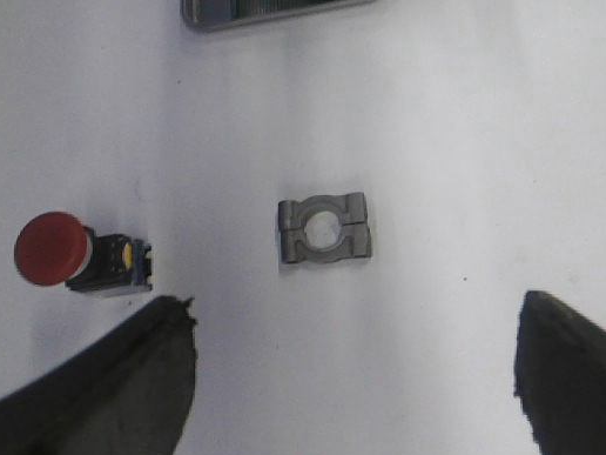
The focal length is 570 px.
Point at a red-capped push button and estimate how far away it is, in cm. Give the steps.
Location: (52, 249)
Edges: (40, 215), (62, 281)
Size in pixels = sqrt((62 - 40)**2 + (281 - 215)**2) = 70 px
Real size ~ 3.6 cm
Depth = focal length * real size / size in pixels = 570 * 3.6 / 70 = 29.3 cm
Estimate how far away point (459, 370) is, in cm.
30.9
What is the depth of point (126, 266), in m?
0.32
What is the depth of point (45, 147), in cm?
39.6
